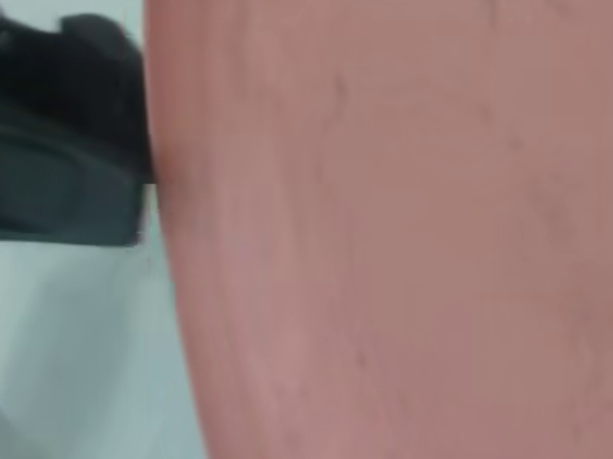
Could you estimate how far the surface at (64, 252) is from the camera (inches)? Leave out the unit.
25.4
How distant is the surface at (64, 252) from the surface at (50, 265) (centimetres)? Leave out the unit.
1.7
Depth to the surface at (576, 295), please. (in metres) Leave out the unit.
0.154
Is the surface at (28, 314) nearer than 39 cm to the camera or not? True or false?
False.
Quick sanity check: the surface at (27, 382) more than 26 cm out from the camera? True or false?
True.
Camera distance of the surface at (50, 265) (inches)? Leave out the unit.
25.7
